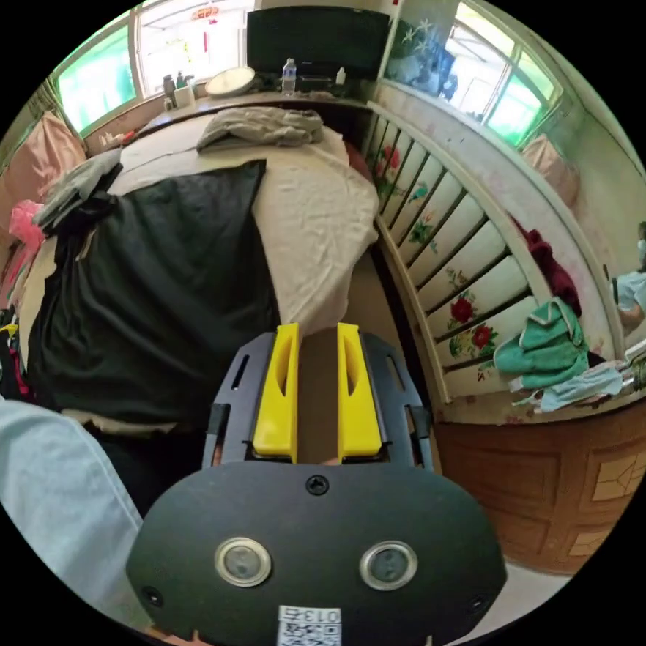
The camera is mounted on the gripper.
Input: Tell me which of the spot at pixel (194, 325) and the spot at pixel (199, 484) sits nearer to the lens.
Output: spot at pixel (199, 484)
Input: Is the gap between the camera and the spot at pixel (384, 244) smaller than 60 inches?
Output: Yes
Input: i need the depth for the spot at pixel (332, 182)
(Unit: inches) Just the number.
Output: 17.4
Input: How far off is the spot at pixel (168, 381) from whoever took this picture (inches)? Just the number.
Output: 9.5
Input: Tell me how far into the scene the spot at pixel (380, 176) sits, measured from the camera. (Unit: inches) Just the number.
Output: 39.1
Input: How far is the spot at pixel (330, 407) from where the picture was taken (inches)? Just the number.
Output: 40.5
